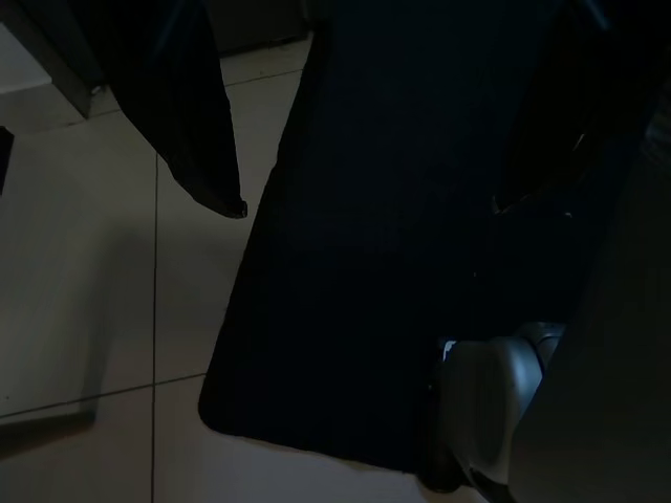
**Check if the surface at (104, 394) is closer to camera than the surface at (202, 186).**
no

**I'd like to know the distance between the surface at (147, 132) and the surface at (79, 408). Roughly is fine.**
around 66 cm

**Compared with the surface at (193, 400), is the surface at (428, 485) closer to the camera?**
yes

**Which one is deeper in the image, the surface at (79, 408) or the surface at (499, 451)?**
the surface at (79, 408)

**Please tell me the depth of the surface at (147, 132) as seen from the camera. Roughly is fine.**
around 8 cm

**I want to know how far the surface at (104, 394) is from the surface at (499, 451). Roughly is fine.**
around 56 cm

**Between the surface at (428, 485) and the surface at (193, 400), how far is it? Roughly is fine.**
around 33 cm

